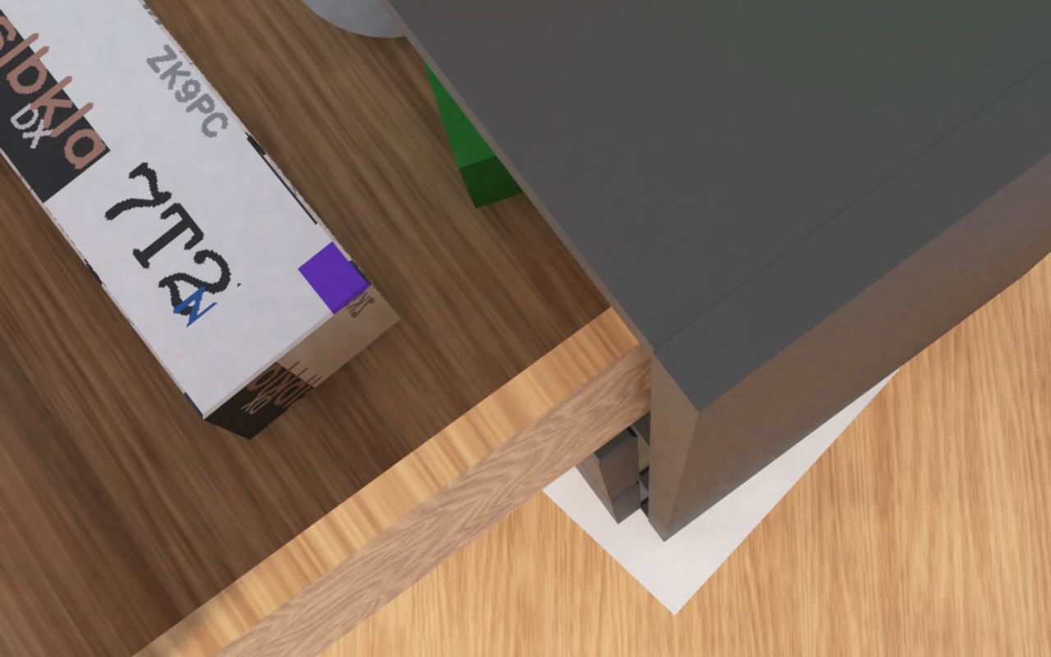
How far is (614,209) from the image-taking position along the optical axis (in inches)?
8.49

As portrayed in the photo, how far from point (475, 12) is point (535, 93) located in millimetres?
16

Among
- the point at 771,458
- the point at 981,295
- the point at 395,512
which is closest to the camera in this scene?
the point at 395,512

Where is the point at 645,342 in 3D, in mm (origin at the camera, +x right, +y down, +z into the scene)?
(18, 2, 215)

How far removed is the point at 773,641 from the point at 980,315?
6.50 inches

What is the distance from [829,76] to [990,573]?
43.0 centimetres

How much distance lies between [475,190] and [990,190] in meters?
0.15

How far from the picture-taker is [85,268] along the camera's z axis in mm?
358

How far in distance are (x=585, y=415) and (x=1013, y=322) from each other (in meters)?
0.39

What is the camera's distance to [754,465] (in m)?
0.51

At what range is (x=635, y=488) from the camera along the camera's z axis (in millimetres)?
492

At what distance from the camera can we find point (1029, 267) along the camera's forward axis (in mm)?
572

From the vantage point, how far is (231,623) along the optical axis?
24.4cm

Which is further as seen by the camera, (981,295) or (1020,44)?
(981,295)

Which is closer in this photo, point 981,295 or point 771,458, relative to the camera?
point 981,295

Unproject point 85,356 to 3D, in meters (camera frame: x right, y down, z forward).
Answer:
(-0.108, 0.007, 0.353)

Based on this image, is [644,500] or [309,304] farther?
[644,500]

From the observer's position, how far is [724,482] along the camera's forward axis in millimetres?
478

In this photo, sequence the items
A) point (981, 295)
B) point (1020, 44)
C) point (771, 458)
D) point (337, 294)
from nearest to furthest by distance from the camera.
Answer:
point (1020, 44)
point (337, 294)
point (981, 295)
point (771, 458)

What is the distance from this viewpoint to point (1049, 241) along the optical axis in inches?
19.15

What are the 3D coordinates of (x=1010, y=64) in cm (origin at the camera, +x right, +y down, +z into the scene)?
(7.2, -3.9, 21.5)

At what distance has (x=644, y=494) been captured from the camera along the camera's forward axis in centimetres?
58.0

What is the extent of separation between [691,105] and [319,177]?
159 mm
